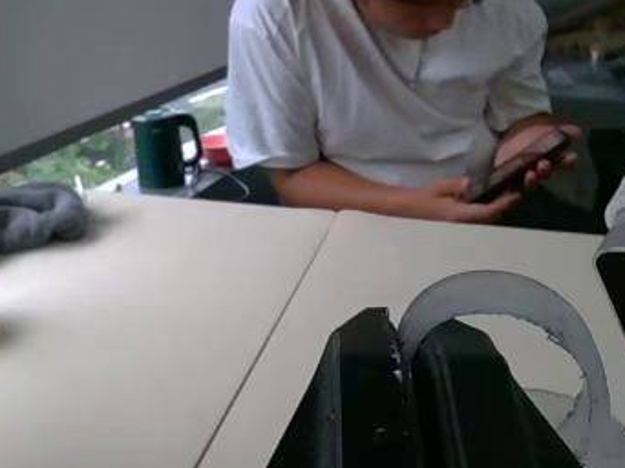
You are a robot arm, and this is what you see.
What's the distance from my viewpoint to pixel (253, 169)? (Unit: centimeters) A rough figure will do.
115 cm
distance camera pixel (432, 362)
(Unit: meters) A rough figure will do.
0.08 m
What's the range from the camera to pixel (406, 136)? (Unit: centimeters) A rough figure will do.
100 cm
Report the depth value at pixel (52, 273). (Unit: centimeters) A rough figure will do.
63 cm
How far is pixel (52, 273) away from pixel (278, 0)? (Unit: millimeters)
490 mm
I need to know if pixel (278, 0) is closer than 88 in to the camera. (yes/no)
yes
